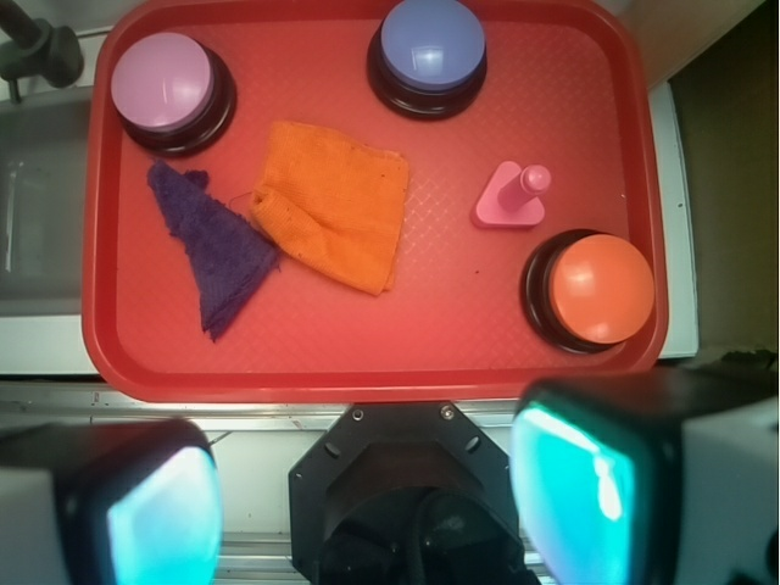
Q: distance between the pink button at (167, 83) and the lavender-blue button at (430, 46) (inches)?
7.1 in
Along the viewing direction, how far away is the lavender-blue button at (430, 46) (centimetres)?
26.3 cm
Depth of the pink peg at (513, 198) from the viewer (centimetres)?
26.5 cm
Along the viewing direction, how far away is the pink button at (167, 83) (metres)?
0.261 m
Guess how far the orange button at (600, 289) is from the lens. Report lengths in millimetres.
253 mm
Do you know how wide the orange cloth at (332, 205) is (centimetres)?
10.1 cm
